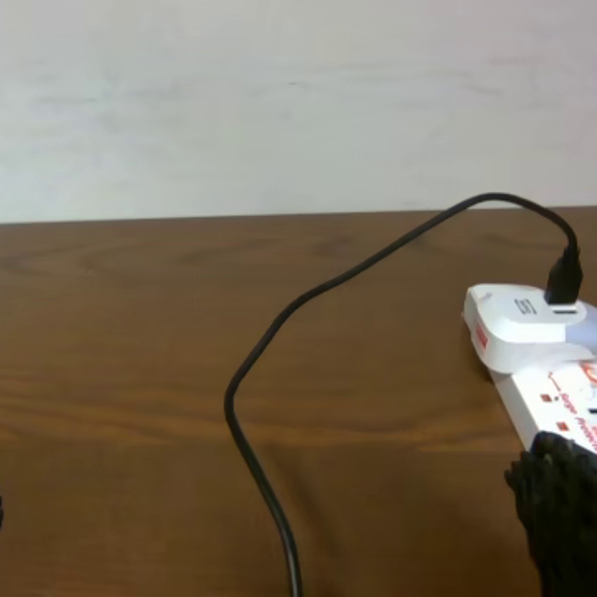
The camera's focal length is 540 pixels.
[request] how far away is the white adapter seen at [536, 340] from the camera in this shot
[reply] about 30.5 centimeters
[request] Does the white adapter seen at [536, 340] lie left or right of the jaws?
[reply] right
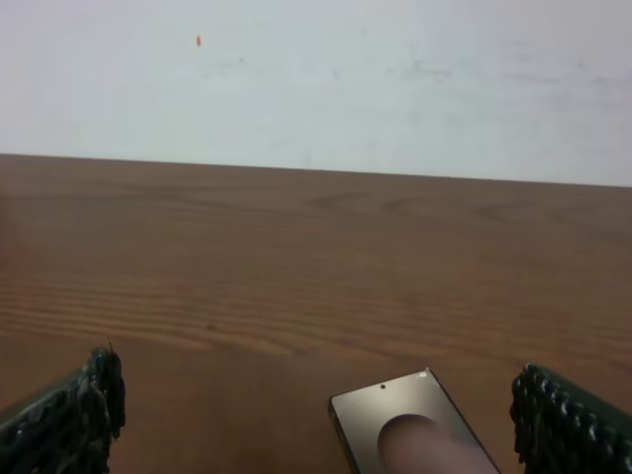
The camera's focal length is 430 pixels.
[request] how far away is the phone seen at [407, 435] from the camera in this shot
[reply] about 25.5 centimeters
[request] Does the phone seen at [407, 435] lie left or right of the jaws?
[reply] right
